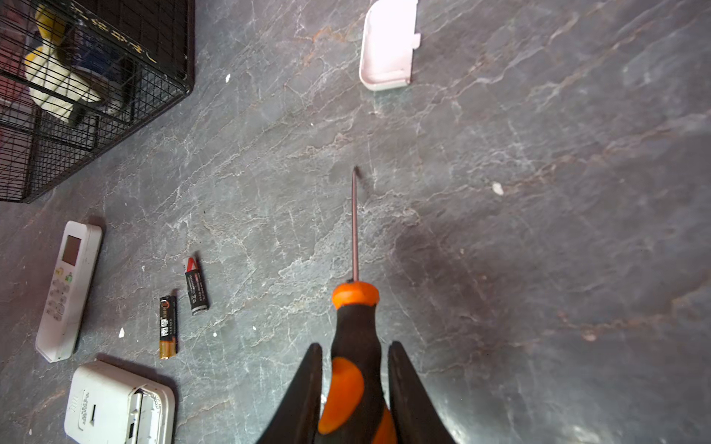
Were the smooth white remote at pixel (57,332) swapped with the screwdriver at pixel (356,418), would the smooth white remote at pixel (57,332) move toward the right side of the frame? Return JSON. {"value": "yes"}
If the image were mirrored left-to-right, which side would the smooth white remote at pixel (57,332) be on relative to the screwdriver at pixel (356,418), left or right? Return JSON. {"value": "right"}
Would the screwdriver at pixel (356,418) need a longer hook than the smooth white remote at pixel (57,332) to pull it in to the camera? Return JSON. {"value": "no"}
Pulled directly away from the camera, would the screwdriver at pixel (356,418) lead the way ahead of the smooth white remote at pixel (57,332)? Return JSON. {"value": "no"}
